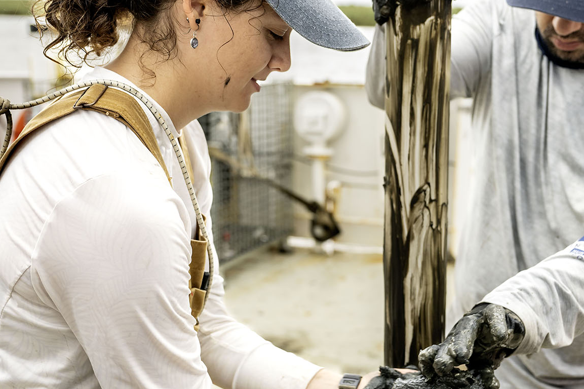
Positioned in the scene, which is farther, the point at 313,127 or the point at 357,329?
the point at 313,127

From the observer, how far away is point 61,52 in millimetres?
1169

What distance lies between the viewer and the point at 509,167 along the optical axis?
60.8 inches

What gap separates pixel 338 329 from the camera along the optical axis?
4383 mm

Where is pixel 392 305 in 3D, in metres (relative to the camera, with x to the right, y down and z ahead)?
(0.20, 0.22, 1.37)

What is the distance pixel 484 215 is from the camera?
5.18ft

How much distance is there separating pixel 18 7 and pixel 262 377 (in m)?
0.82

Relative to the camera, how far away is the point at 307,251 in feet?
19.7

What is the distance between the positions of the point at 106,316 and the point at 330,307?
12.9ft

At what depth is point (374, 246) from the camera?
594 centimetres

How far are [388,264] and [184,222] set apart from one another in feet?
1.66

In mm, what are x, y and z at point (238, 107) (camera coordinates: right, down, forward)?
(-83, -137, 1120)

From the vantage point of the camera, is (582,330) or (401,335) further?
(401,335)

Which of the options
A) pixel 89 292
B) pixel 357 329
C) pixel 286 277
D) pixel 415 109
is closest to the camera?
pixel 89 292

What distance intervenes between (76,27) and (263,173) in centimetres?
464

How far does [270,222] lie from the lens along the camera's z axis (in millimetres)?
5934

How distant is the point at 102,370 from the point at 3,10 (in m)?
1.21

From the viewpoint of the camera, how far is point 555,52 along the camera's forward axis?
1.48 m

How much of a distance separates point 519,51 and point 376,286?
12.2 feet

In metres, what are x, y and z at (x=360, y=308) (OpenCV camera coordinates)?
(0.46, 0.77, 4.70)

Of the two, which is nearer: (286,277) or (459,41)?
(459,41)

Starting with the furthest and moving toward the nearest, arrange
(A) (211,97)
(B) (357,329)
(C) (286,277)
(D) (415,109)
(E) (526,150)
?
(C) (286,277) > (B) (357,329) > (E) (526,150) > (D) (415,109) > (A) (211,97)

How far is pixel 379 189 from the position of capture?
5837mm
